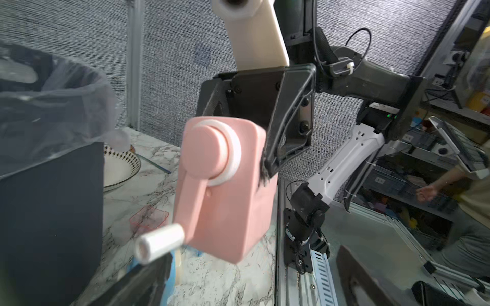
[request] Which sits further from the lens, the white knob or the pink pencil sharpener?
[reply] The pink pencil sharpener.
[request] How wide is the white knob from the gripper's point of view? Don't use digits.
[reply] Twelve millimetres.
